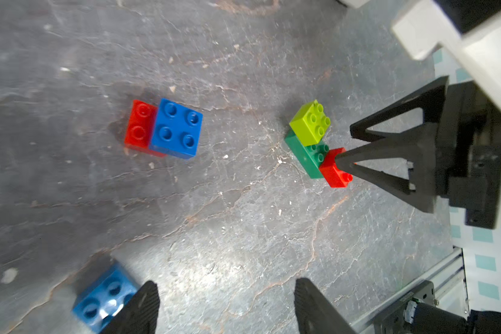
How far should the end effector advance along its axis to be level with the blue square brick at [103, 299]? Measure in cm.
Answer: To be level with the blue square brick at [103, 299], the gripper must still advance 2.1 cm.
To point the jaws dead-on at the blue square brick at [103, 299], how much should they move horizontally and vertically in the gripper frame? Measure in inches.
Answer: To line the gripper up with the blue square brick at [103, 299] in its own frame, it should move 3.1 in to the left and 1.5 in down.
